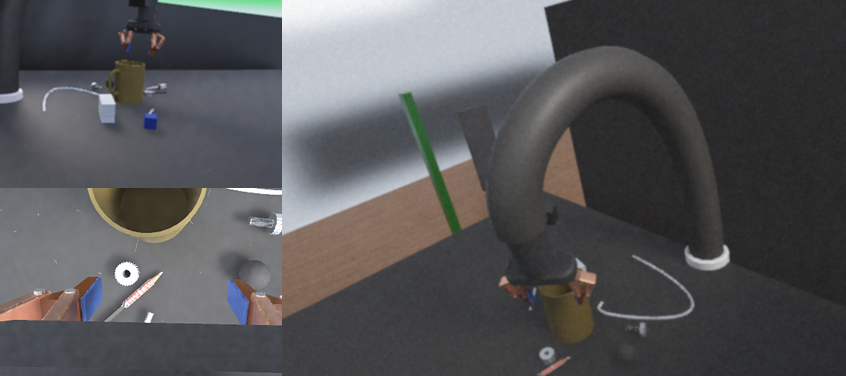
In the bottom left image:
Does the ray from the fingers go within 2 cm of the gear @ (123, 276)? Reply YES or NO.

NO

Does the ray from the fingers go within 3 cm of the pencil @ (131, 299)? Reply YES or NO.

NO

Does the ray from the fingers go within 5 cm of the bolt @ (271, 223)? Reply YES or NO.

NO

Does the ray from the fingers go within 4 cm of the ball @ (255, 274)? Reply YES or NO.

NO

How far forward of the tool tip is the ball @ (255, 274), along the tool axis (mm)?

The approach-axis offset between the TCP and the ball @ (255, 274) is 95 mm.

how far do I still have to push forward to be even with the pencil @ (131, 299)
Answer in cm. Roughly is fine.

Counting only the direction the gripper points, the pencil @ (131, 299) is ahead of the jaw tips by 11 cm.

